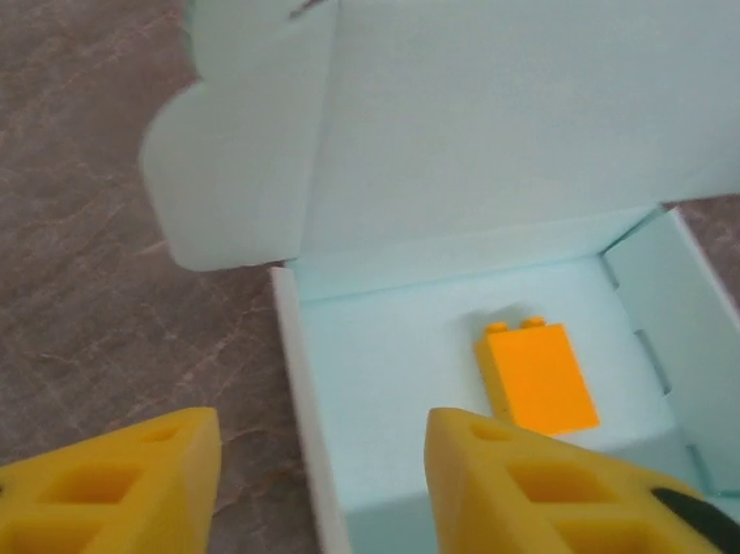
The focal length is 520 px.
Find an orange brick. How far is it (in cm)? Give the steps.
Location: (536, 376)
Endpoints: (488, 395), (578, 363)
Size in the image = √((578 − 488)² + (395 − 363)²) = 96 px
Actual size ≈ 3.6 cm
Distance = focal length × actual size / size in the image = 520 × 3.6 / 96 = 19.5 cm
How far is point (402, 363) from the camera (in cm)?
20.0
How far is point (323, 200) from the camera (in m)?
0.126
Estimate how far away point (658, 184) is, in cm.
16.6
